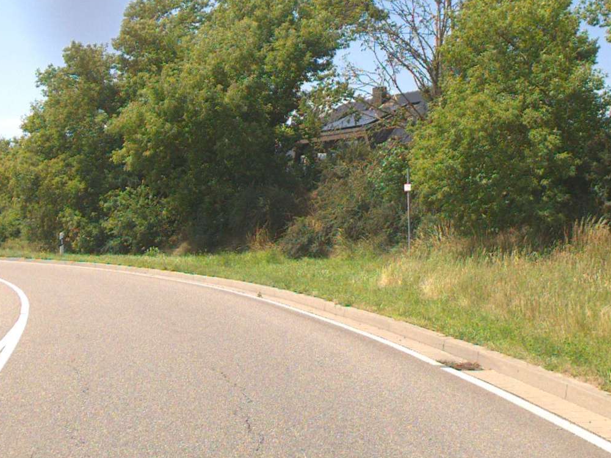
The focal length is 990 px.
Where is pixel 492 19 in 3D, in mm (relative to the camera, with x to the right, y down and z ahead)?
(4922, -5256, 25963)

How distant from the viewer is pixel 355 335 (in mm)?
12365

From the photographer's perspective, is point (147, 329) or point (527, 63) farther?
point (527, 63)

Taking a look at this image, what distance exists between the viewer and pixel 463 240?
27861 mm

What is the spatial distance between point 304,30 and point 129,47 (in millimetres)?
7903

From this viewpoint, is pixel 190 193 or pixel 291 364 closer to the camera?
pixel 291 364

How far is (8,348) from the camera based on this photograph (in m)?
11.0

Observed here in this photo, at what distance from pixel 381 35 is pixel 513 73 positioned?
982cm

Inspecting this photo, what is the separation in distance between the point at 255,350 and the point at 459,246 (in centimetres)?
1694

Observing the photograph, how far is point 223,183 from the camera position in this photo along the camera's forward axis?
38.4 metres

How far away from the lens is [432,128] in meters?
28.5

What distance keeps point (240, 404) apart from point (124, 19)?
4132 cm

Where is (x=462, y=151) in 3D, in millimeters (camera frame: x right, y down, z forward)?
(3975, -1883, 25129)

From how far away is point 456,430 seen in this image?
689 cm

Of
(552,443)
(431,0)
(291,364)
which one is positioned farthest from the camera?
(431,0)

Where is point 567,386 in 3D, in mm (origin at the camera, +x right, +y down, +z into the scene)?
(2146, 1236, 8229)

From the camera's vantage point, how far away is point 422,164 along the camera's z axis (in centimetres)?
2547

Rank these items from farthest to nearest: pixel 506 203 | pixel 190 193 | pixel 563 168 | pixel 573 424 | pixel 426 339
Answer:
pixel 190 193, pixel 506 203, pixel 563 168, pixel 426 339, pixel 573 424

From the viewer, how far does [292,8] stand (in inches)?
1540

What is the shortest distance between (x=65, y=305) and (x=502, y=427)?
35.1ft

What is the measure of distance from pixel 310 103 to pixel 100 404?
82.6 ft

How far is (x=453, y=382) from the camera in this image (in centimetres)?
885

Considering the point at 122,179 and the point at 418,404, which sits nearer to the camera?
the point at 418,404
